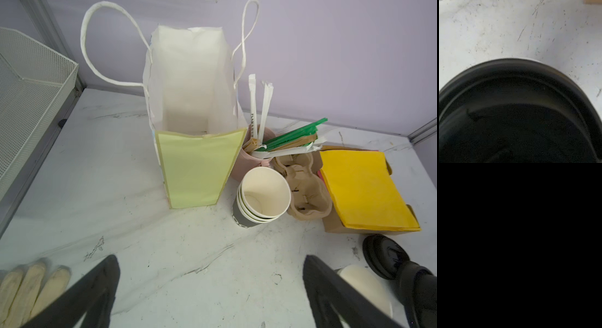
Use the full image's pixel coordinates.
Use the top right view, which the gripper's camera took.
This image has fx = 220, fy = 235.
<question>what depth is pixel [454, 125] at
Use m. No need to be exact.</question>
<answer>0.08 m</answer>
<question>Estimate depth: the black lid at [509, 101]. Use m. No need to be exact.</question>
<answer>0.08 m</answer>
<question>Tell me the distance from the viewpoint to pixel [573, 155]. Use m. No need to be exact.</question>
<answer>0.09 m</answer>
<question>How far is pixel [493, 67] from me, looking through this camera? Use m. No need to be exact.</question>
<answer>0.09 m</answer>
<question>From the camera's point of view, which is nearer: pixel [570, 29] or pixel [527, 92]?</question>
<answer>Pixel [527, 92]</answer>
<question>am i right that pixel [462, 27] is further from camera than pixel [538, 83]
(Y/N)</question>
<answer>Y</answer>
